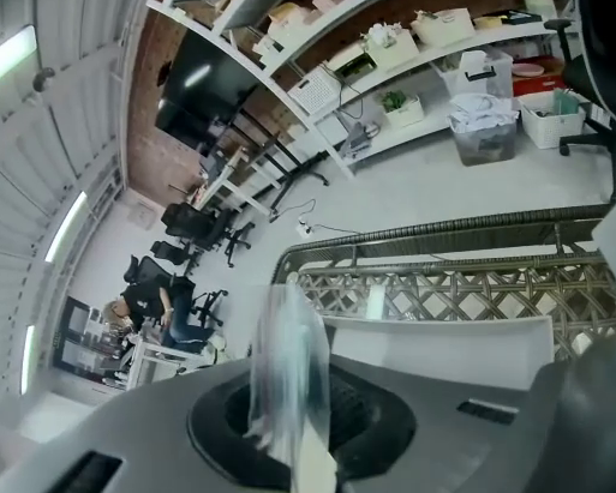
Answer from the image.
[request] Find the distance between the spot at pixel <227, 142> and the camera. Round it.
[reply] 202 centimeters
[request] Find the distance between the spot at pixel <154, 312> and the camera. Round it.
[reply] 133 centimeters
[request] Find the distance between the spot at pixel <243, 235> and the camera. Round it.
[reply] 252 centimeters
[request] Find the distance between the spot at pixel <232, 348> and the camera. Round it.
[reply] 143 centimeters
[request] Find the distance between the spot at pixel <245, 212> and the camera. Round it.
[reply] 296 centimeters
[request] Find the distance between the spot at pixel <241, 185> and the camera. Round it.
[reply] 272 centimeters
